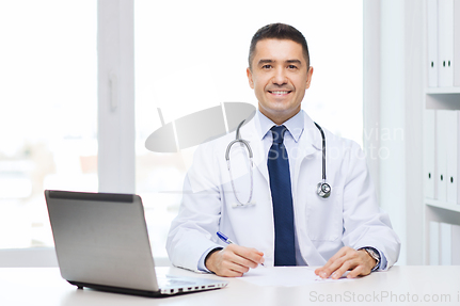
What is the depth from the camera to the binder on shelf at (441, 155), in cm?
350.8
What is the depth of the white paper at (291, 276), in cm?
276.8
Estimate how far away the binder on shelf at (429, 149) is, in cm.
354.9
